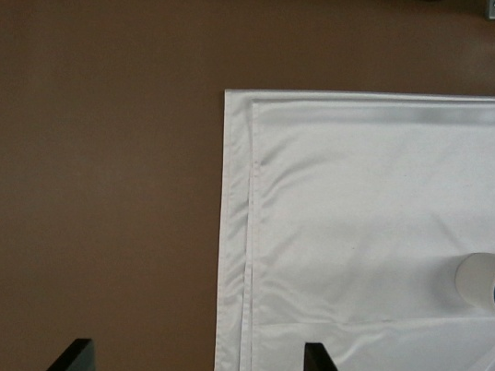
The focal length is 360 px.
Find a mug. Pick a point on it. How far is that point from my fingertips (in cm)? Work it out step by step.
Where the fingertips would meet: pixel (199, 358), depth ≈ 16.4 cm
Mug: pixel (477, 284), depth ≈ 52.3 cm
Forward = object depth − fingertip depth = 52.3 − 16.4 = 35.9 cm
Right of the fingertips ≈ 38.8 cm
Down from the fingertips ≈ 2.8 cm
Straight-line distance = √(forward² + right² + down²) = √(35.9² + 38.8² + 2.8²) = 52.9 cm
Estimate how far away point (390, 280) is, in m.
0.57
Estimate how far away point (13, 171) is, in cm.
56.0
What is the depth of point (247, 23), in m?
0.55
